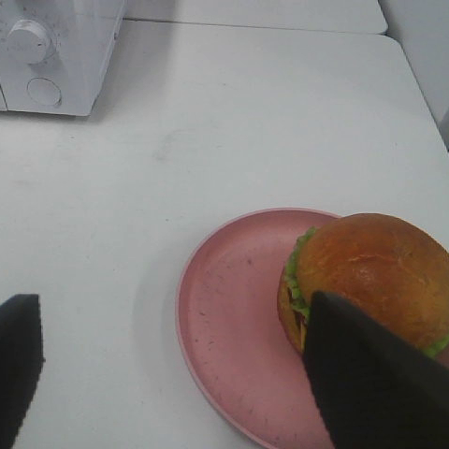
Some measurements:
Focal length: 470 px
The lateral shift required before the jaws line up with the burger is 0.134 m to the right.
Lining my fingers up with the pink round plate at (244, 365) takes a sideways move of 0.058 m to the right.
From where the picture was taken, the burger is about 0.306 m away.
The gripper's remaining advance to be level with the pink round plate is 0.188 m.
